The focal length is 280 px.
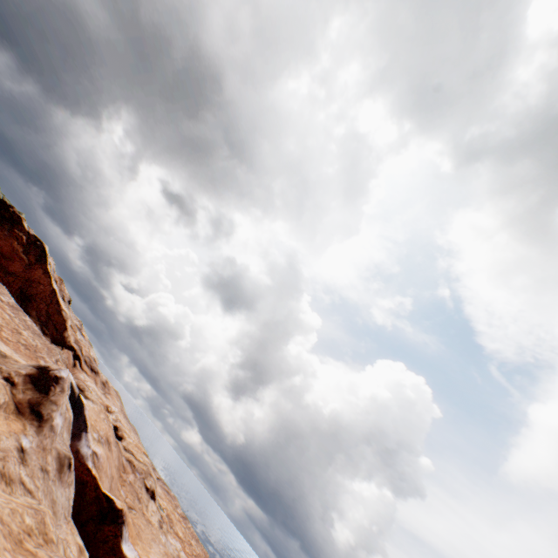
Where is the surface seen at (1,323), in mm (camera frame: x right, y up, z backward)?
(-24385, -3943, -24500)

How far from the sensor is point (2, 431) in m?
14.9

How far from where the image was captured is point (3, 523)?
33.6 feet

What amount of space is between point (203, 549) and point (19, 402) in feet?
172

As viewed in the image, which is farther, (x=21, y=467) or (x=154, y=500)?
(x=154, y=500)

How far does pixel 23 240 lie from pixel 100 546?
141 feet

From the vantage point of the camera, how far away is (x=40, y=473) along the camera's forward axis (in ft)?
53.7

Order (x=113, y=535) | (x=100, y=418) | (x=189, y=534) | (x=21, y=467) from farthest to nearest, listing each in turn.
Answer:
1. (x=189, y=534)
2. (x=100, y=418)
3. (x=113, y=535)
4. (x=21, y=467)

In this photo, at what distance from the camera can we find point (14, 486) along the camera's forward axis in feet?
44.1

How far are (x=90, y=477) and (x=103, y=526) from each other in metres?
3.72

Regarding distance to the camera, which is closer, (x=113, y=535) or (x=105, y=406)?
(x=113, y=535)

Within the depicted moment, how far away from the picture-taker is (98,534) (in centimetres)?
2183

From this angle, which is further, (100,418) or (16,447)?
(100,418)

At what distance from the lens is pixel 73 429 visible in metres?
25.5

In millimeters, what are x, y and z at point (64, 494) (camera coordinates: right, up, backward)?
(-14037, -14151, -18297)

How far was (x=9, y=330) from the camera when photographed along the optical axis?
2473 cm

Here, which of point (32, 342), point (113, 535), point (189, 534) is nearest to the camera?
point (113, 535)

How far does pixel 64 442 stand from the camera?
20.7 meters

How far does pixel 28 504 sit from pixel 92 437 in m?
15.2

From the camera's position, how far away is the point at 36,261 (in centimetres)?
4275

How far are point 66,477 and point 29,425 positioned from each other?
4.66m

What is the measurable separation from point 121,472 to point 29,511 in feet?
76.8

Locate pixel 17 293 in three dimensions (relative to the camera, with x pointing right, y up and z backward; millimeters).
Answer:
(-36677, -2021, -39188)
